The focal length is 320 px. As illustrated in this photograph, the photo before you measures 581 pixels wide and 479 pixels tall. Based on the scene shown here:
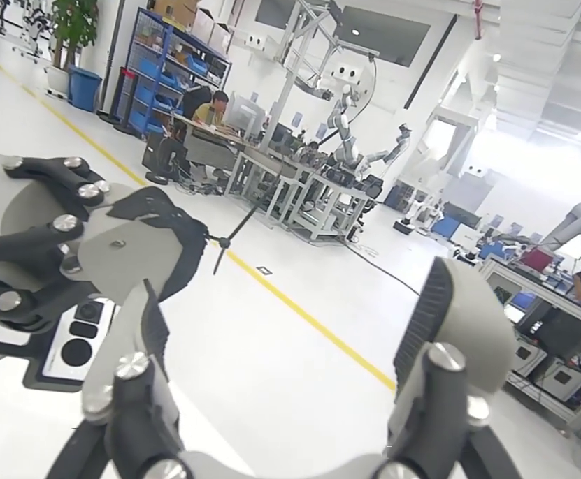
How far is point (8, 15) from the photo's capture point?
5211 mm

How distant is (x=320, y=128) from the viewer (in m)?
4.522

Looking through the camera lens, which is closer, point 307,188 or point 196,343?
point 196,343

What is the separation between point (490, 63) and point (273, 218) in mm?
4792

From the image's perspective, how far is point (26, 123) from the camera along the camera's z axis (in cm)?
321.0

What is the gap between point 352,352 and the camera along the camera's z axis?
2153 mm

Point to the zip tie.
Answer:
[236, 227]

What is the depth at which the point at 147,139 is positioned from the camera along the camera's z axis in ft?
12.745

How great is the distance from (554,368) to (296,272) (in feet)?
7.335

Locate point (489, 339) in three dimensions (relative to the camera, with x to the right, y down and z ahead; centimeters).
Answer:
(5.1, 2.6, 7.8)

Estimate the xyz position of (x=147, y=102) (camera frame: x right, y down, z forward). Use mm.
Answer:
(-2132, -2011, 4808)

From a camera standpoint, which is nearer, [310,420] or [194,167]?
[310,420]

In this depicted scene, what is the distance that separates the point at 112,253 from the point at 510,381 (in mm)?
3283

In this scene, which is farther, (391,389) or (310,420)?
(391,389)

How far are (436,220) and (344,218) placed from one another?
123.83 inches

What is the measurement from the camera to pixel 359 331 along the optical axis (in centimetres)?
249.9

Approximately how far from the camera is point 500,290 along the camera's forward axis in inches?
106.64

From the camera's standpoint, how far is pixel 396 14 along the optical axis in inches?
231.50
